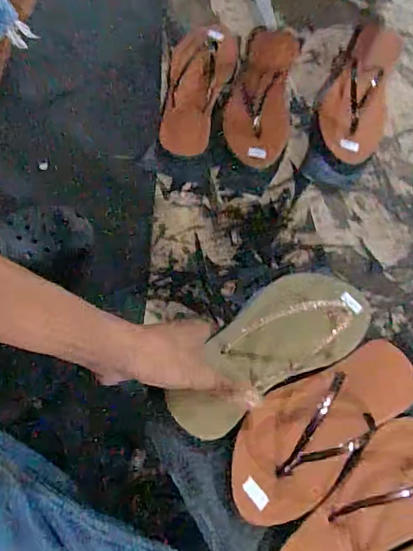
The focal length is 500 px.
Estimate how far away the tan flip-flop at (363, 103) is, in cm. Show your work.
Opposite edges: (370, 20), (341, 167)
Actual size ~ 21.9 cm
Apparent size = sqrt((370 - 341)**2 + (167 - 20)**2) = 150 px
Distance = focal length * actual size / apparent size = 500 * 21.9 / 150 = 73.0 cm
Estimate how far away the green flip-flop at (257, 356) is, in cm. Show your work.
Opposite edges: (169, 414), (356, 290)
Actual size ~ 21.3 cm
Apparent size = sqrt((356 - 169)**2 + (414 - 290)**2) = 224 px
Distance = focal length * actual size / apparent size = 500 * 21.3 / 224 = 47.5 cm
